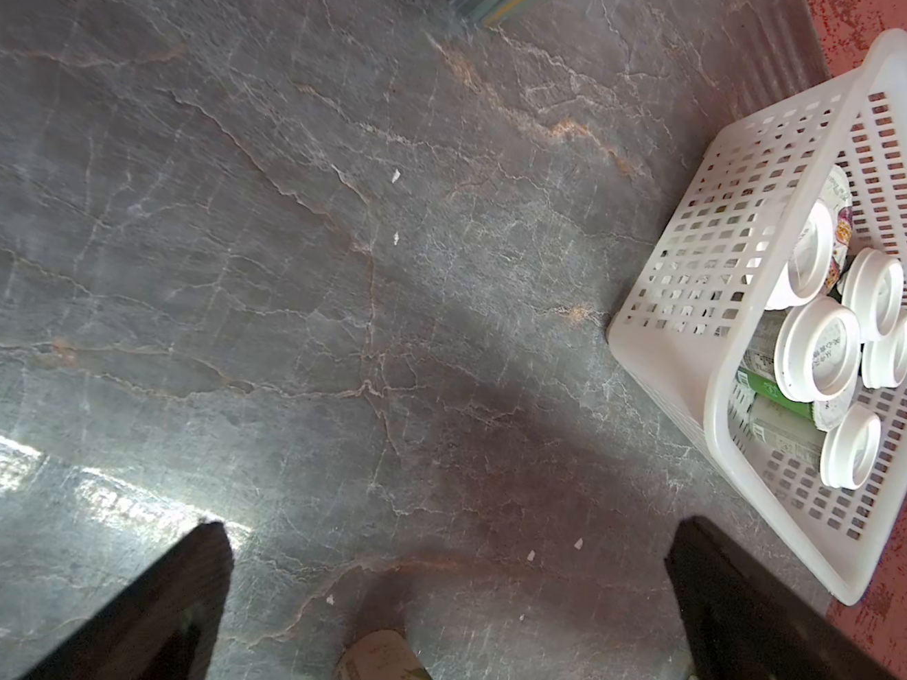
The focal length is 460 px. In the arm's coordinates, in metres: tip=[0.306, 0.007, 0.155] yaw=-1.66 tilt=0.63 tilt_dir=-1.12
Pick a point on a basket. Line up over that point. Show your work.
Basket: pixel (770, 170)
Where the gripper would land: (287, 351)
Gap right in the picture: about 0.271 m
Gap up in the picture: about 0.080 m
Picture right, in the arm's axes = (cos(yaw), sin(yaw)) = (cos(-1.66), sin(-1.66)) = (-0.089, -0.996)
Picture up, in the arm's axes = (-sin(yaw), cos(yaw)) = (0.996, -0.089)
Move = gap right * picture right + gap up * picture up = 0.271 * (-0.089, -0.996) + 0.080 * (0.996, -0.089) = (0.056, -0.277) m
Target = tip + move = (0.306, 0.007) + (0.056, -0.277) = (0.362, -0.270) m
Length of the move = sqrt(0.056^2 + (-0.277)^2) = 0.283 m
Lined up before moving (within 0.02 m)? 0.283 >= 0.02, so no
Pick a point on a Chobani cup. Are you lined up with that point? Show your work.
Chobani cup: pixel (381, 667)
Where the gripper would land: (287, 351)
Gap right in the picture: about 0.034 m
Gap up in the picture: about -0.164 m
Picture right, in the arm's axes = (cos(yaw), sin(yaw)) = (cos(-1.66), sin(-1.66)) = (-0.089, -0.996)
Picture up, in the arm's axes = (-sin(yaw), cos(yaw)) = (0.996, -0.089)
Move = gap right * picture right + gap up * picture up = 0.034 * (-0.089, -0.996) + (-0.164) * (0.996, -0.089) = (-0.166, -0.019) m
Target = tip + move = (0.306, 0.007) + (-0.166, -0.019) = (0.140, -0.012) m
Length of the move = sqrt((-0.166)^2 + (-0.019)^2) = 0.167 m
Lined up (within 0.02 m)? 0.167 >= 0.02, so no
